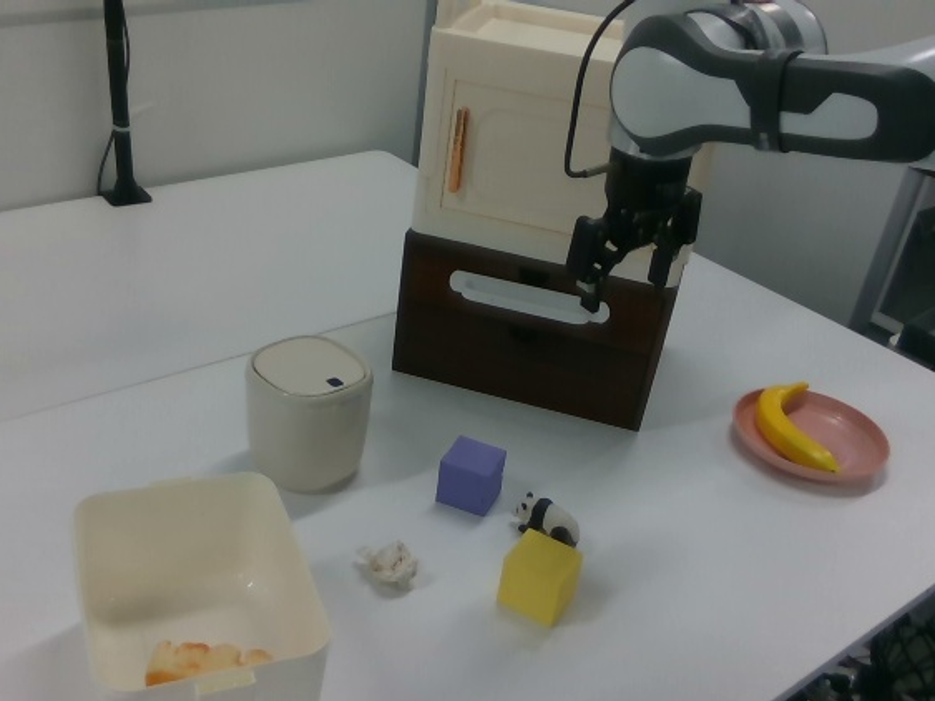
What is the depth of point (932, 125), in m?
0.627
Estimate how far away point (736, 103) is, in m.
0.709
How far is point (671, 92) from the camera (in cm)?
74.0
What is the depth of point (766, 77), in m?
0.688
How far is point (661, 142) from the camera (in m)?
0.773
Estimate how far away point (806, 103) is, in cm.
67.2
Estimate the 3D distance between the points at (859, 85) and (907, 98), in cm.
3.1
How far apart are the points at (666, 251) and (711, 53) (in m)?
0.335
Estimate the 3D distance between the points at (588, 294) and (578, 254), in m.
0.045
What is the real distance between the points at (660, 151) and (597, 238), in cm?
17.4
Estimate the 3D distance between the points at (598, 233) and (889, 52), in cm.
33.4
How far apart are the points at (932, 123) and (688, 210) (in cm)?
38.4
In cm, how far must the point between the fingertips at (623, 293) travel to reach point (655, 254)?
5.3
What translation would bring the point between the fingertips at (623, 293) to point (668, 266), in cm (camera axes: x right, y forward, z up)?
4.5, -0.4, 2.7
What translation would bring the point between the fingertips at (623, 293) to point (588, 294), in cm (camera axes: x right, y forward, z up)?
-4.3, -4.0, -0.6
